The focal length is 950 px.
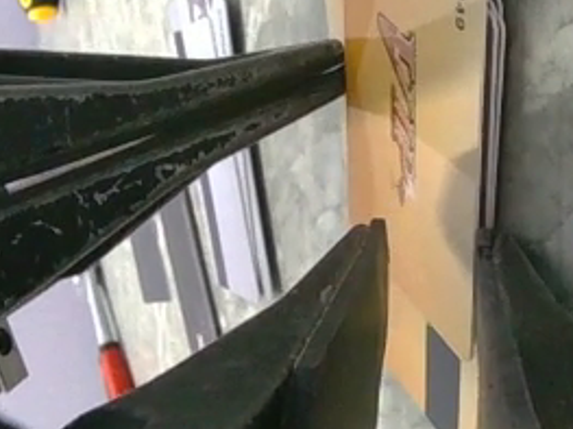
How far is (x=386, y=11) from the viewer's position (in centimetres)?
16.1

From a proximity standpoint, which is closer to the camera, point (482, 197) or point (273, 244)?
point (482, 197)

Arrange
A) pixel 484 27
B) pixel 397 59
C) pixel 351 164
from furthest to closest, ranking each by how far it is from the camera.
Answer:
1. pixel 351 164
2. pixel 397 59
3. pixel 484 27

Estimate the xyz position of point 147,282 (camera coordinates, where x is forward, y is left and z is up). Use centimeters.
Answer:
(52.7, 7.1, -3.4)

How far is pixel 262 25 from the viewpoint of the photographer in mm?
245

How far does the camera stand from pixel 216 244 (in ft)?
1.071

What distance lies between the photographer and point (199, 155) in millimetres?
175

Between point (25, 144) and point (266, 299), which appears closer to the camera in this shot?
point (25, 144)

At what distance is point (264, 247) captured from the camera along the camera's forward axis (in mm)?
279

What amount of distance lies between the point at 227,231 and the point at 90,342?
60.1 centimetres

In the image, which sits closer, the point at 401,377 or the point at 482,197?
the point at 482,197

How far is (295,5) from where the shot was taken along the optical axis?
22.0 centimetres

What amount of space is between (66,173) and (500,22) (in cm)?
7.7

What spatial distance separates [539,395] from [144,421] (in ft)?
0.106

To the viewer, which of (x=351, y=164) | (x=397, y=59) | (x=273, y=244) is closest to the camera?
(x=397, y=59)

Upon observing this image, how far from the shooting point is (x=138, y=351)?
2.029 feet

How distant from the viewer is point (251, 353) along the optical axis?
0.315ft

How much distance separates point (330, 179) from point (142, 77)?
51 millimetres

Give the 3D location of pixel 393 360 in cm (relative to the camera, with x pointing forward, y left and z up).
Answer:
(19.7, -2.2, -3.0)

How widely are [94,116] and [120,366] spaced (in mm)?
536

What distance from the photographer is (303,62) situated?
183 millimetres

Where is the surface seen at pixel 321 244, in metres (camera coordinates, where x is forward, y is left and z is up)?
(0.238, -0.009, -0.007)

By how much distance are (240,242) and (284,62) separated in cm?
12.2
